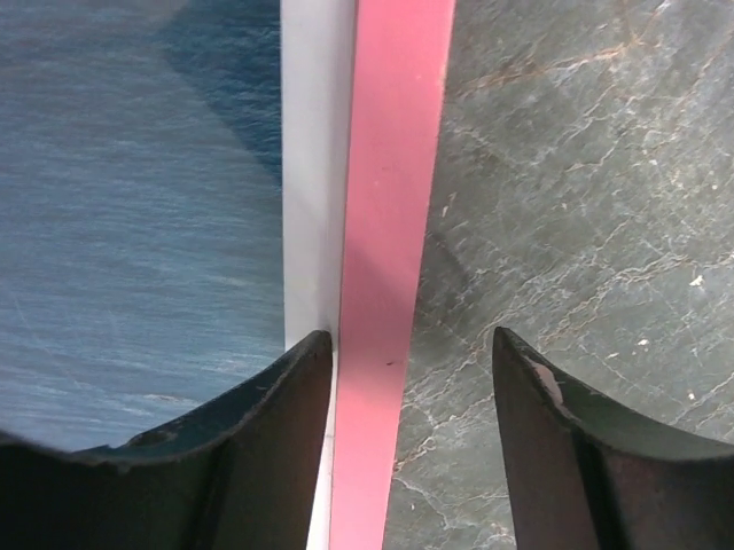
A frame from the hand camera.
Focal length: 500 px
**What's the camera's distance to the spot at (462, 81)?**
Around 11.8 cm

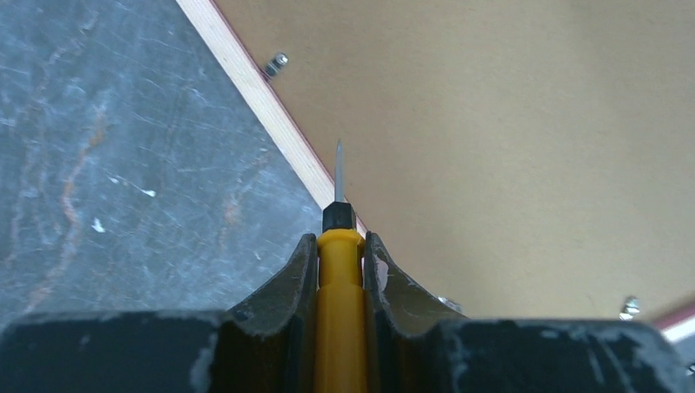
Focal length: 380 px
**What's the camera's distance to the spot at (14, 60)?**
Around 22.7 cm

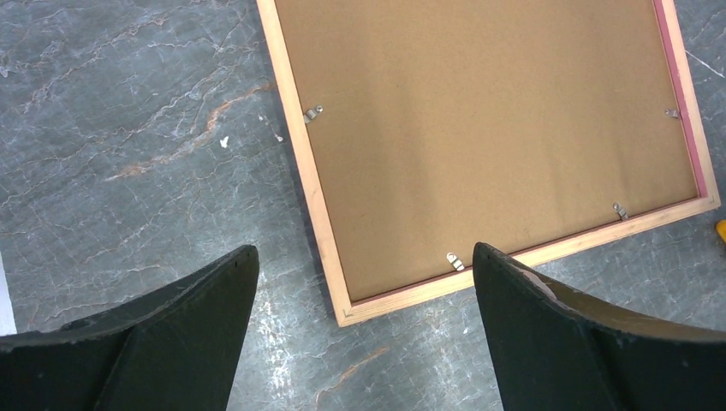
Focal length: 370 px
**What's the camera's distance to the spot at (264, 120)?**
Around 33.3 cm

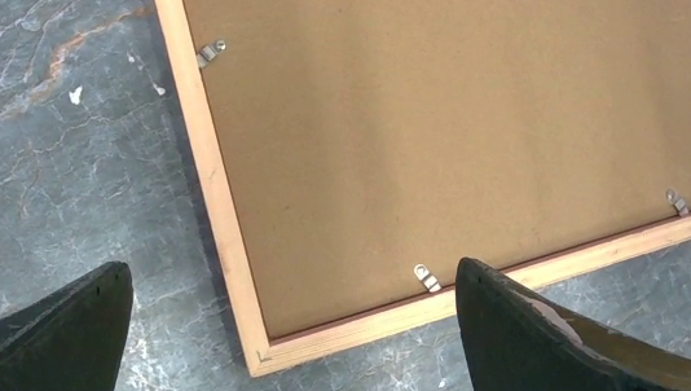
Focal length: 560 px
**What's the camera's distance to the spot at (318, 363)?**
Around 34.6 cm

